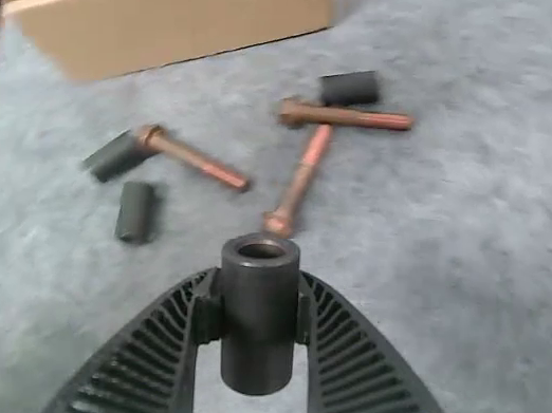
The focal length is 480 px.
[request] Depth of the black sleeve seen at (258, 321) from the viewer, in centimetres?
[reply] Approx. 10.6 centimetres
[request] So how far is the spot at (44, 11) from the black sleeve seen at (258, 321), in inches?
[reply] Approx. 9.9 inches
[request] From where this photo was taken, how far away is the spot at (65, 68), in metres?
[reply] Approx. 0.317 metres
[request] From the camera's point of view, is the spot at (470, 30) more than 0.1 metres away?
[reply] Yep
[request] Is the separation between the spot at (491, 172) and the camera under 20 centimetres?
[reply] Nope
